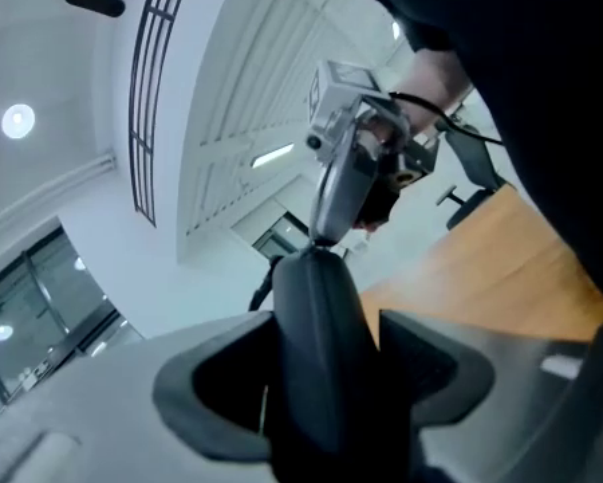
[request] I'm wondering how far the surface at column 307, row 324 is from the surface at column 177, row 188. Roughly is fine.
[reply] approximately 2.1 meters
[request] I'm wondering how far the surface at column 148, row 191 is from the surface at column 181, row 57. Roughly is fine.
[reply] approximately 1.9 meters
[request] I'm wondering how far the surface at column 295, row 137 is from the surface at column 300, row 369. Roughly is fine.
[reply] approximately 3.9 meters
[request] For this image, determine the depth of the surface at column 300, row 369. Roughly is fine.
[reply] approximately 0.1 meters
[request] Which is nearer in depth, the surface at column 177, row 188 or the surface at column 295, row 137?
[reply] the surface at column 177, row 188
